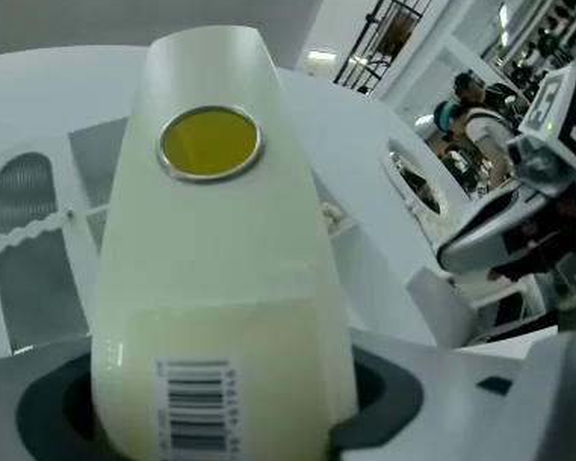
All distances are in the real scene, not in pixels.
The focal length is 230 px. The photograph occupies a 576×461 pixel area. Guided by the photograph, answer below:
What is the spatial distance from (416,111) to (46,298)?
18.329 feet

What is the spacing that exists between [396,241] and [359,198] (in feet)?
0.897

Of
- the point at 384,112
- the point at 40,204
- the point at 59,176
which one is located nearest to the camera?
the point at 40,204

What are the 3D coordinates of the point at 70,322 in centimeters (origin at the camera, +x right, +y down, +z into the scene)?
(-38.7, 18.8, 28.6)

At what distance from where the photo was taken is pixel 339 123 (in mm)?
1452

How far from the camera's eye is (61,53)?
2.666 feet

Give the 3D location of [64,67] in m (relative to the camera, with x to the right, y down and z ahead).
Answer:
(-1.356, -1.067, 0.778)

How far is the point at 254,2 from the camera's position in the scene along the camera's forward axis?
2.999m

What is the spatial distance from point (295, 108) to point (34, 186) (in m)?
1.370

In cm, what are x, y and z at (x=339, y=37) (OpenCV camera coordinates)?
(132.6, -394.5, 397.7)

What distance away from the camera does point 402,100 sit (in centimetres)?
352.8

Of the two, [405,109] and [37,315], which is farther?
[405,109]

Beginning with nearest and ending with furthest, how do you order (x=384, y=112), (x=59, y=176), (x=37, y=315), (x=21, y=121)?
1. (x=37, y=315)
2. (x=59, y=176)
3. (x=21, y=121)
4. (x=384, y=112)

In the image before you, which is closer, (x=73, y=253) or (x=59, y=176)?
(x=73, y=253)

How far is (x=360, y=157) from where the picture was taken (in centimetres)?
133.7

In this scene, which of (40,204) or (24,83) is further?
(24,83)

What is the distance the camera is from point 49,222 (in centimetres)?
31.7

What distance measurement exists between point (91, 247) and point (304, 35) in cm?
539.0

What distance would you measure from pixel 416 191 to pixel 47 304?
5.805ft

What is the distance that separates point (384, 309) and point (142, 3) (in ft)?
15.070

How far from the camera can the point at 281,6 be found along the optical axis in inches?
128.81

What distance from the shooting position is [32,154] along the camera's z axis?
13.42 inches

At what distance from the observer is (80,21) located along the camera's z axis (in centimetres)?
164.2
